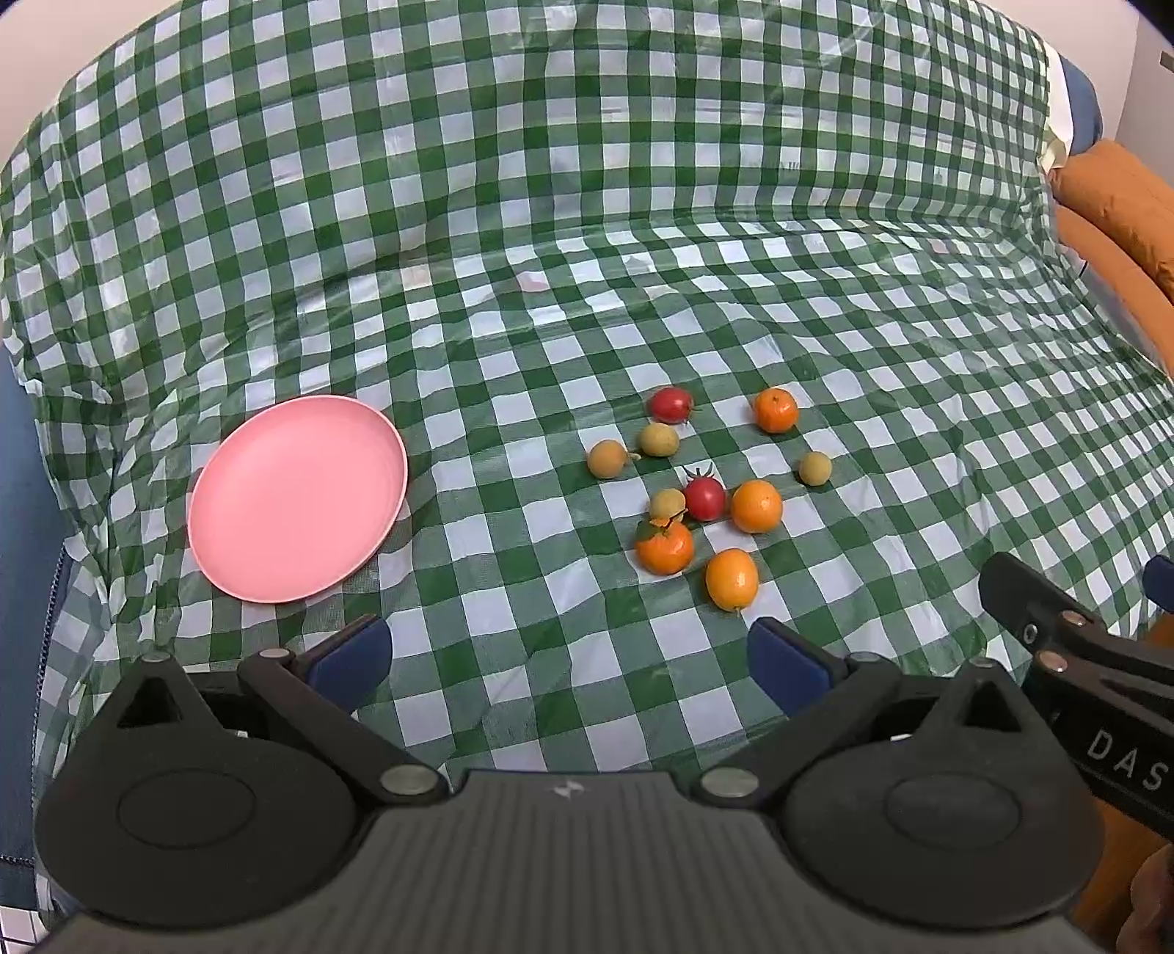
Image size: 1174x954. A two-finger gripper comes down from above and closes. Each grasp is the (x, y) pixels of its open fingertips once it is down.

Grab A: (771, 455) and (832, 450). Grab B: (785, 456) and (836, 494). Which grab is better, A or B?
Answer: B

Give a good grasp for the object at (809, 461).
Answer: [[781, 468], [844, 468]]

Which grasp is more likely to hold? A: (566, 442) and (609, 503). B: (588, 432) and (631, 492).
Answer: B

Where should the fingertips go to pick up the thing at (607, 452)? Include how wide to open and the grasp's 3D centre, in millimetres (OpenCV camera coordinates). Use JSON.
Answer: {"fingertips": [[599, 499], [614, 428]], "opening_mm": 70, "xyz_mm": [26, -22, 418]}

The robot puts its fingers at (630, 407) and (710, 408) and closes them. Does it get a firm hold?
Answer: Yes

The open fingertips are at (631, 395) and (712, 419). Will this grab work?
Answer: Yes

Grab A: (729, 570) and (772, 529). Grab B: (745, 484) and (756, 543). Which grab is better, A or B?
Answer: B

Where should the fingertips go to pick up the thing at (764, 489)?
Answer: [[724, 545], [769, 478]]

